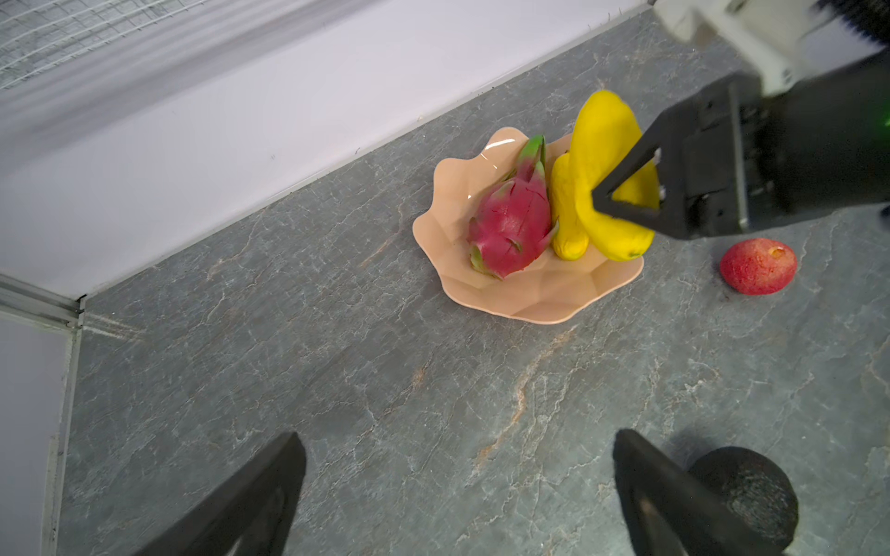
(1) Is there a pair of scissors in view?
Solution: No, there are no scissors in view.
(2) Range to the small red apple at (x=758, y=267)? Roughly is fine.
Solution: 307 mm
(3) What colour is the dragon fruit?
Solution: The dragon fruit is pinkish red with some green.
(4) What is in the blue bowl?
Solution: The bowl is actually a pale peach colour, and it holds a dragon fruit and a yellow item.
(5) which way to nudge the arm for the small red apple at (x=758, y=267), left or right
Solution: right
